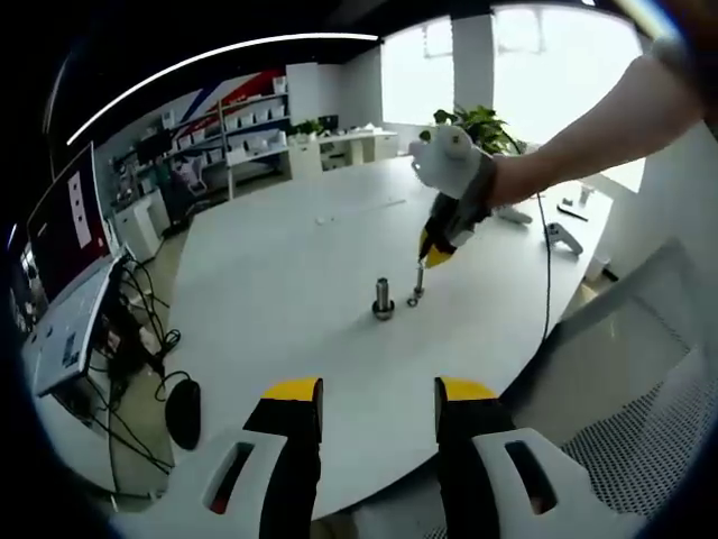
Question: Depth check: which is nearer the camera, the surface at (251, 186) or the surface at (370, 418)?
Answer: the surface at (370, 418)

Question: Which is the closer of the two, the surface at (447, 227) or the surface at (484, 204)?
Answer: the surface at (484, 204)

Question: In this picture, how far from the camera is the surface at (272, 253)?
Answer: 54.5 cm

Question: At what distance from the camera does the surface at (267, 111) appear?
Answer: 394.3 cm

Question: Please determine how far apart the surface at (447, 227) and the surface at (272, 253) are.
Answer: 42.6 cm

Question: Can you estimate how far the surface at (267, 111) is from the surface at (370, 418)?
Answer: 575.1 cm

